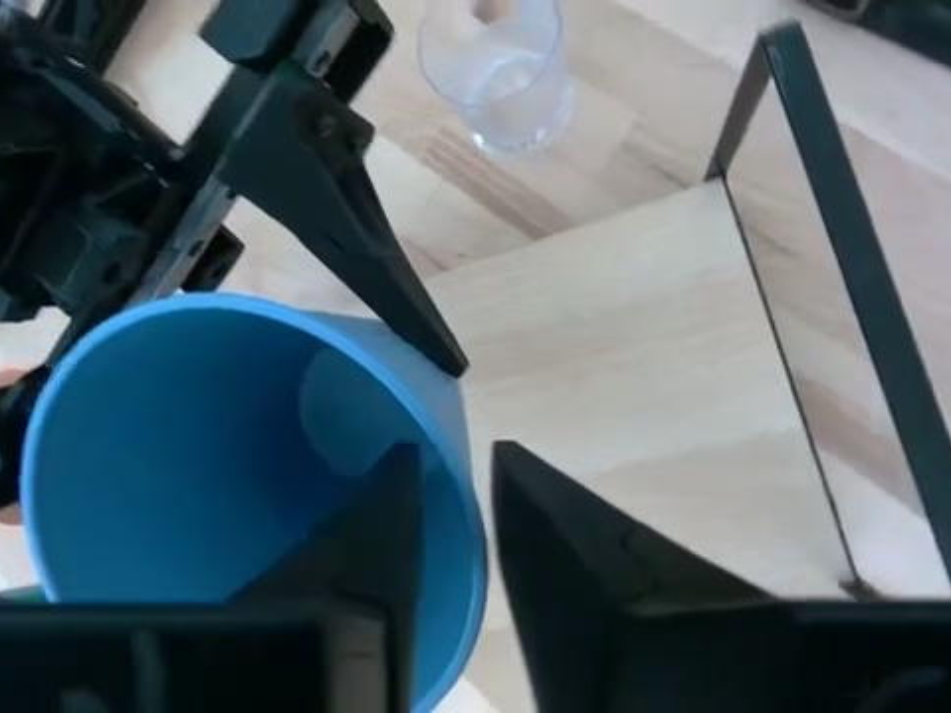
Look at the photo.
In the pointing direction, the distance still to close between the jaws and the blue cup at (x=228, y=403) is 1.7 inches.
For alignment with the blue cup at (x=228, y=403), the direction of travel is left.
